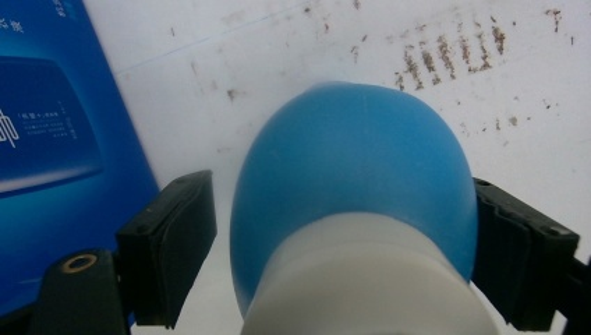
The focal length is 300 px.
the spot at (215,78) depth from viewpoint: 215 mm
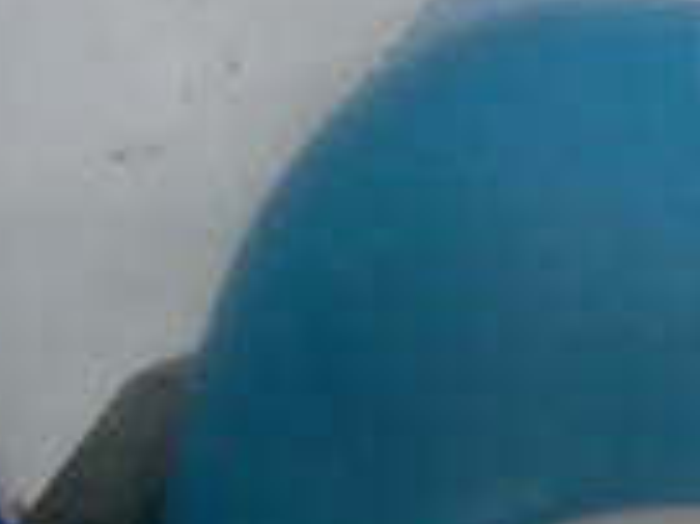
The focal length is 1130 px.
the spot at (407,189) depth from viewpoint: 74 mm
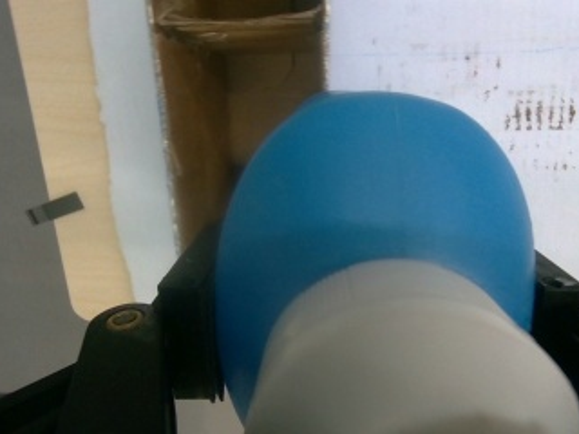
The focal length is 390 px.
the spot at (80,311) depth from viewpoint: 499 mm
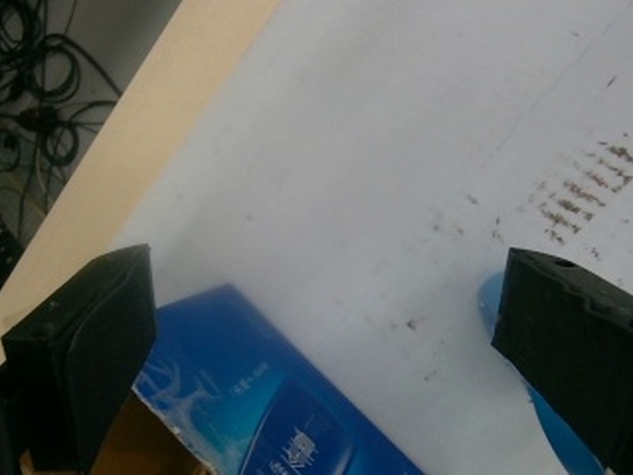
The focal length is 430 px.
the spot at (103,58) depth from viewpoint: 1169 mm
